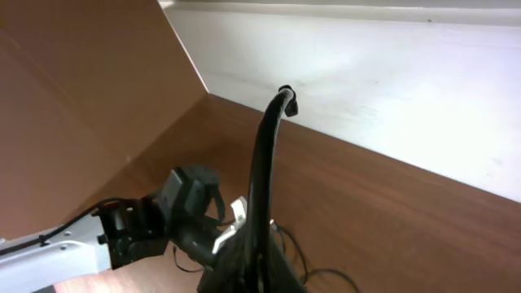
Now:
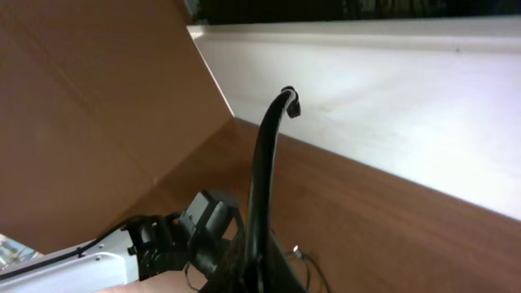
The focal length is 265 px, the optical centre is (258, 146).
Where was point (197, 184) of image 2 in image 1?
[171, 160]
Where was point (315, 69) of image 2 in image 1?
[291, 42]
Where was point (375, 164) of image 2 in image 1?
[349, 139]
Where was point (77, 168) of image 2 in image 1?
[40, 147]
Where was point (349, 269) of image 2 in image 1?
[323, 239]
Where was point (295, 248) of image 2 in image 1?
[271, 222]
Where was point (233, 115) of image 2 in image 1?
[207, 91]
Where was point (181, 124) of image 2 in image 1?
[153, 100]
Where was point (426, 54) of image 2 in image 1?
[399, 25]
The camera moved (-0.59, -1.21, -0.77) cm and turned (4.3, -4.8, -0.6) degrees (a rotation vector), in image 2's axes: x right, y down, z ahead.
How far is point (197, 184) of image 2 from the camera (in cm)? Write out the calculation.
Same point in image 1: (171, 160)
Lens distortion: small
With the camera's turn undone = (171, 160) rotated by (-4.3, 4.8, 0.6) degrees = (194, 179)
Parallax in y = 179 - 184 = -5 px, too small to triangulate
Estimated depth ~ 94.0 cm
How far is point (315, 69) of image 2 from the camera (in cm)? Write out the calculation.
Same point in image 1: (291, 42)
Lens distortion: small
With the camera's turn undone = (291, 42) rotated by (-4.3, 4.8, 0.6) degrees = (314, 64)
Parallax in y = 64 - 69 = -5 px, too small to triangulate
Estimated depth ~ 64.7 cm
